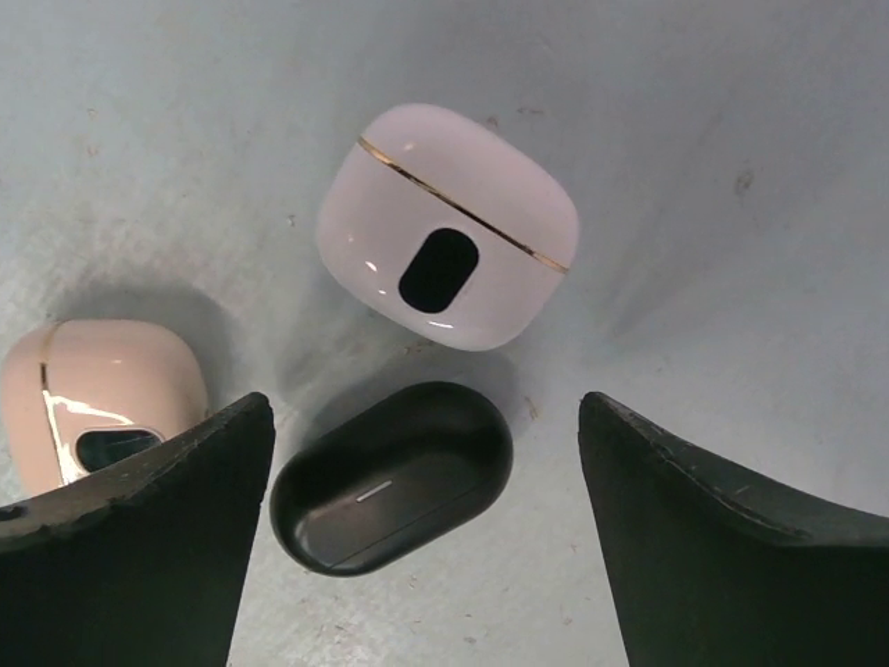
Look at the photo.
The picture puts the beige case @ (x=99, y=374) at a depth of 12.9 centimeters.
Tip to tip, the black charging case @ (x=406, y=471) measures about 6.3 centimeters.
From the viewpoint of this photo, the black charging case @ (x=406, y=471) is 14.2 centimeters away.
